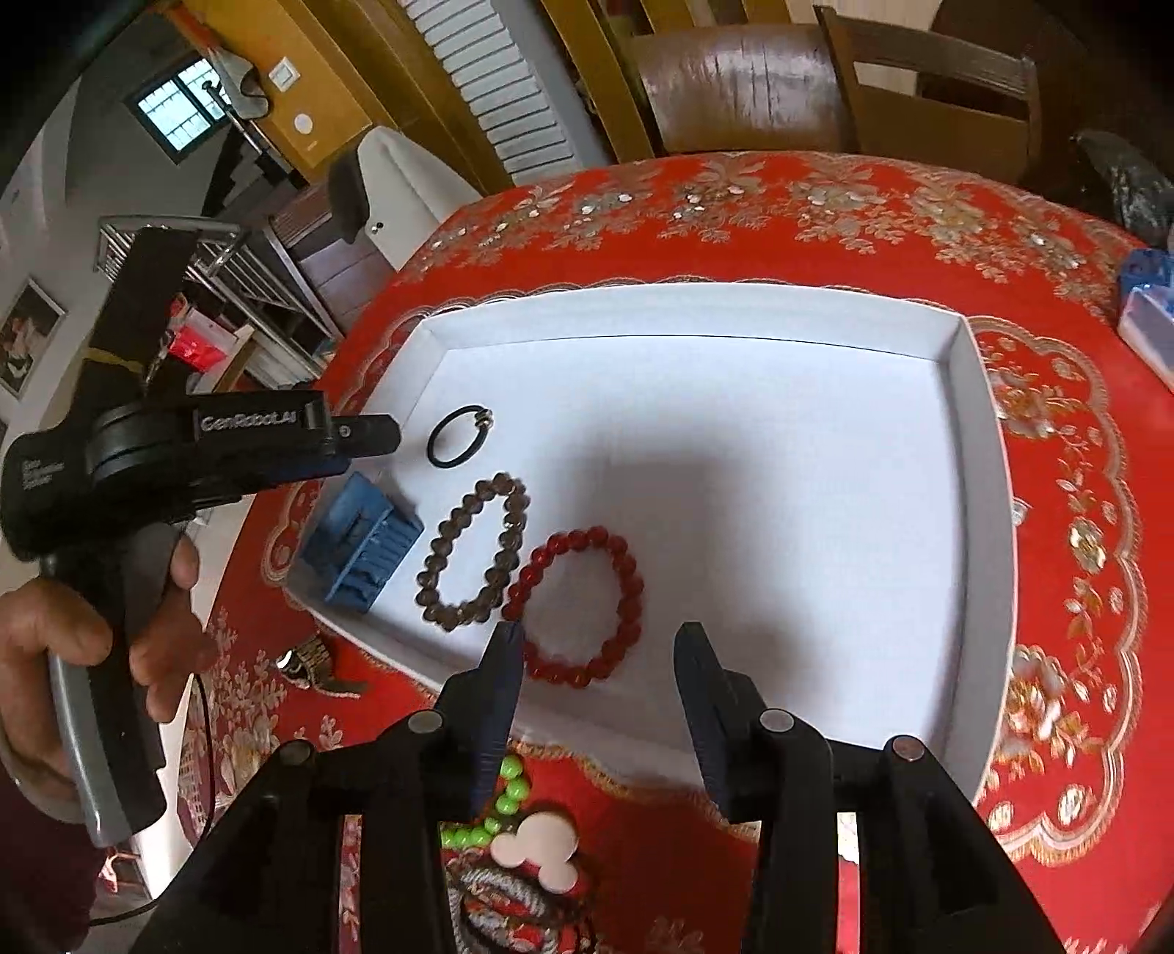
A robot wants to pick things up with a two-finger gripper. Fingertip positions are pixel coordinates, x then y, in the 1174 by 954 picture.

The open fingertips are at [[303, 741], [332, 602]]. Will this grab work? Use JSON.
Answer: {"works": false, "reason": "blocked"}

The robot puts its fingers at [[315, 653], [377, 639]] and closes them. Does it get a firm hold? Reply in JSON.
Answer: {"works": false, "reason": "finger_hits_object"}

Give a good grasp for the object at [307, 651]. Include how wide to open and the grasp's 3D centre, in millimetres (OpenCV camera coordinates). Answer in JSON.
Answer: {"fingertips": [[293, 713], [299, 638]], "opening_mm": 48, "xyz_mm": [-182, 95, 223]}

